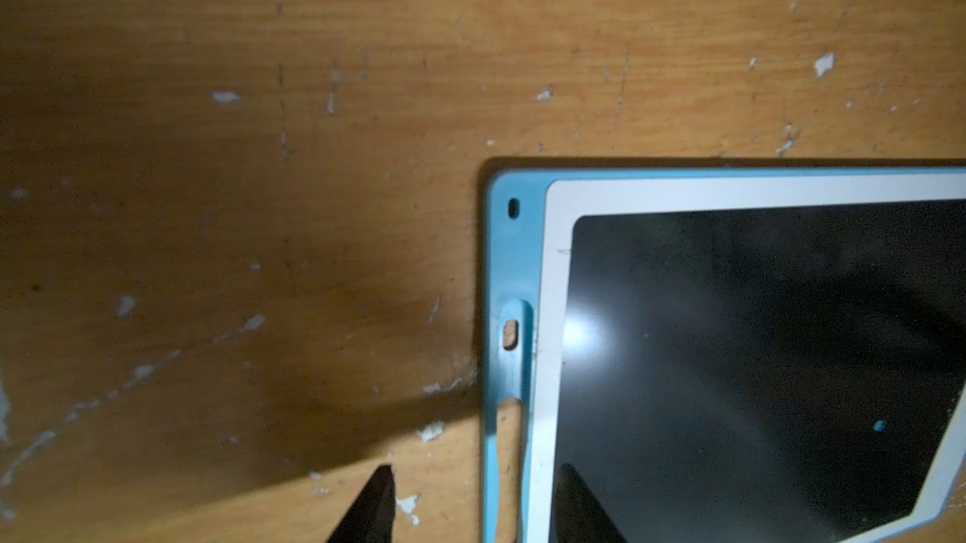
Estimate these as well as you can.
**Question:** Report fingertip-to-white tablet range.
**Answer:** 10.5 cm

